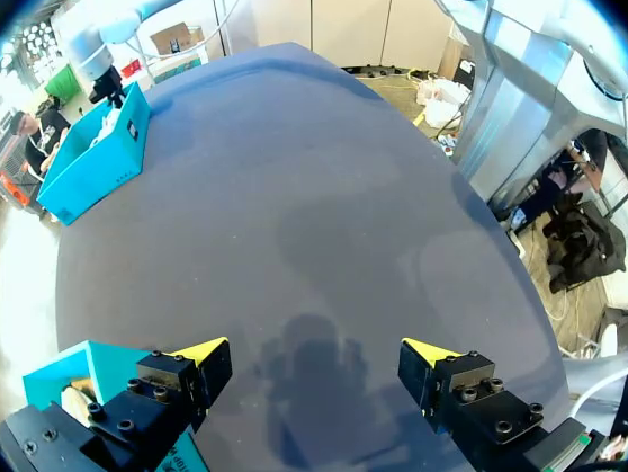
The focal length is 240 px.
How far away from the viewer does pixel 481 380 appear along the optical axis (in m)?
0.057

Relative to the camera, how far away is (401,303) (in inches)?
12.06

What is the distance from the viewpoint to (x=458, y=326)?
0.287m

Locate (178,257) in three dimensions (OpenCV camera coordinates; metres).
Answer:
(-0.220, 0.031, 0.340)

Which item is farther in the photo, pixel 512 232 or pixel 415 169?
pixel 512 232

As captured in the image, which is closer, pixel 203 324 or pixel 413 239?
pixel 203 324

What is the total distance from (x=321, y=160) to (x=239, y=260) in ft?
0.774

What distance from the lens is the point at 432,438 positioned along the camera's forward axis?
20.8cm

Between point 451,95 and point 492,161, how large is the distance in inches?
67.25

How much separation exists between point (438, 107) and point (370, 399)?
2192 millimetres

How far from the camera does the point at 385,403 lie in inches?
9.49

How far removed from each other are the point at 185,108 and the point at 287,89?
0.311m

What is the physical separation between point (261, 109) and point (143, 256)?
0.428m

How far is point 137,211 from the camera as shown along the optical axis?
38.8 centimetres

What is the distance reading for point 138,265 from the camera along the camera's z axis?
1.091 ft

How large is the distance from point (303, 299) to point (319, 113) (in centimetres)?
42.5

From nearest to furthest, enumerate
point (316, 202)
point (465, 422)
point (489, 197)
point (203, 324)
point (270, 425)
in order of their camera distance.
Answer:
point (465, 422) → point (270, 425) → point (203, 324) → point (316, 202) → point (489, 197)

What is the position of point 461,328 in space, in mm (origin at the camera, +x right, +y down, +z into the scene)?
(220, 133, 284)

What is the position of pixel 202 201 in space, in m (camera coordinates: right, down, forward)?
(-0.200, -0.065, 0.391)

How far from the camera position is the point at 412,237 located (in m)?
0.355

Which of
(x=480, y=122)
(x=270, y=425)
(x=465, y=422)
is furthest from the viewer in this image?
(x=480, y=122)

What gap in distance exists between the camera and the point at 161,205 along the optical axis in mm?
392

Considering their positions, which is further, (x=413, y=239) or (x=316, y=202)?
(x=316, y=202)
